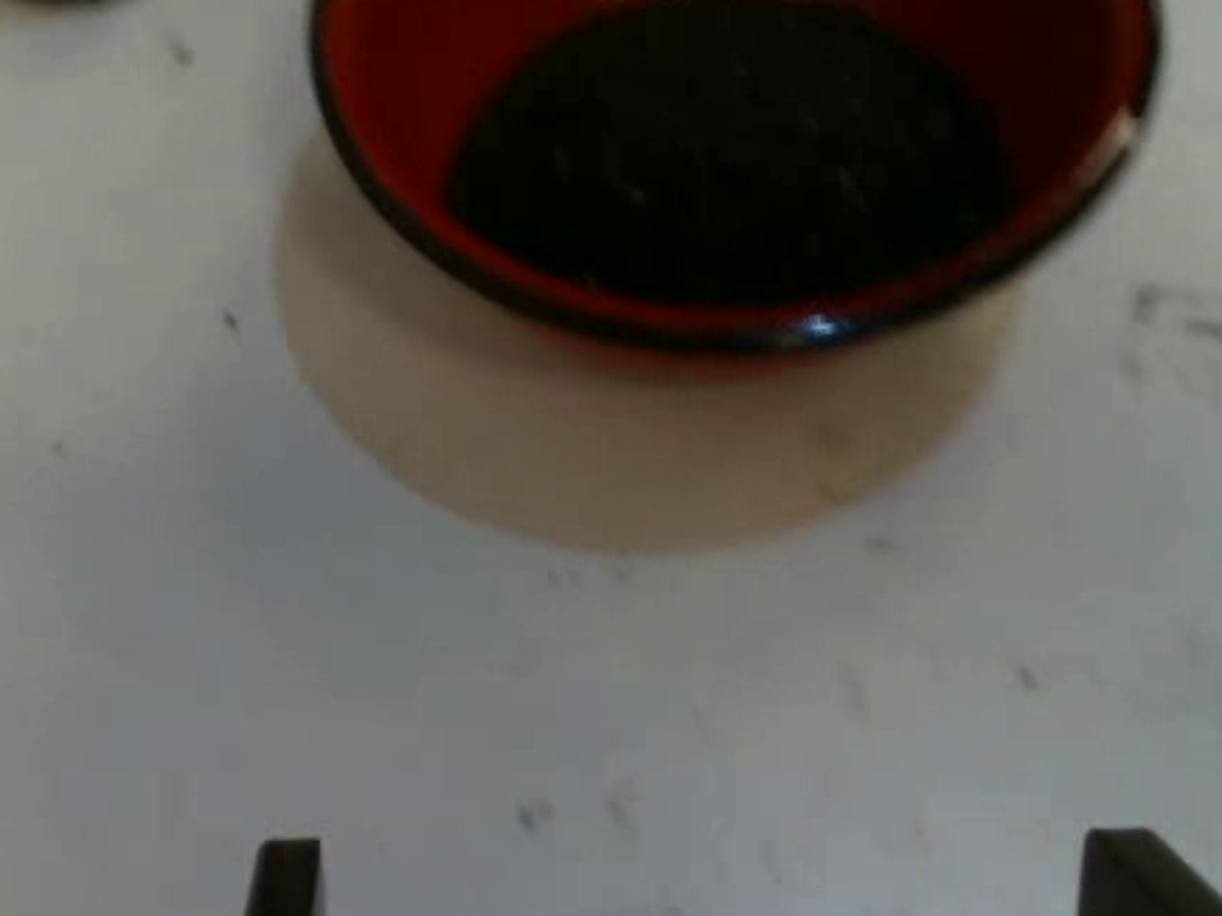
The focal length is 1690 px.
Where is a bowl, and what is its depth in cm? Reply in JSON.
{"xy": [743, 116], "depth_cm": 36.8}
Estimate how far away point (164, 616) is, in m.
0.339
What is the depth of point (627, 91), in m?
0.376
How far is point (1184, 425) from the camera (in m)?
0.333
